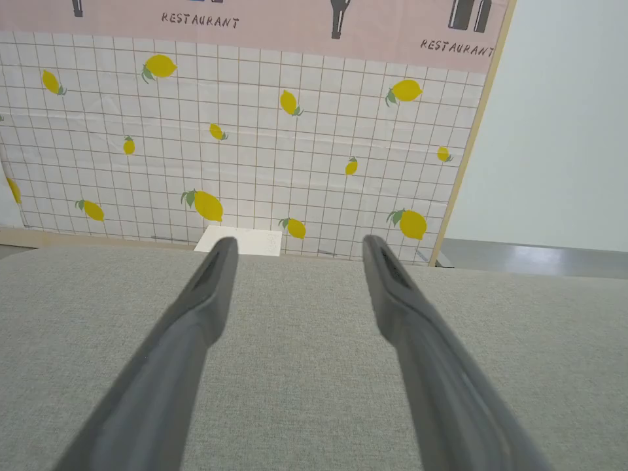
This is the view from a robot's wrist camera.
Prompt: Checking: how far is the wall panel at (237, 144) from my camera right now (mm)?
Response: 794mm

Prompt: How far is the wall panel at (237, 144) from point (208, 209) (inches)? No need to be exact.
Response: 8in

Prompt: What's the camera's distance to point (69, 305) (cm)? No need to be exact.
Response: 29cm

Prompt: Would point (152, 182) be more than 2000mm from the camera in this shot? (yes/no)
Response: no

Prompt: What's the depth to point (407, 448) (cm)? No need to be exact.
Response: 21cm

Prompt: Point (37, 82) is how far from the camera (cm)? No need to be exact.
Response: 69cm

